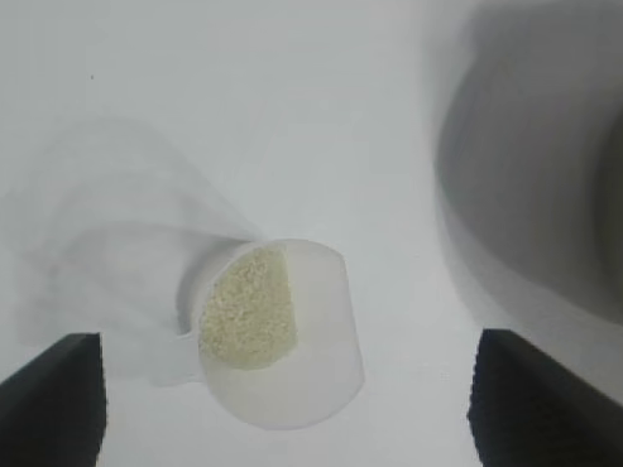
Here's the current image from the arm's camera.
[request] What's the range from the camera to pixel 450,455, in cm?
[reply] Maybe 37.2 cm.
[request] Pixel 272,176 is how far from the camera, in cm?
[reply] Close to 32.6 cm.
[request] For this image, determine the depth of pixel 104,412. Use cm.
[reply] Somewhere near 12.4 cm.
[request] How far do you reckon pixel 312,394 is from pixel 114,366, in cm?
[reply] About 10.1 cm.
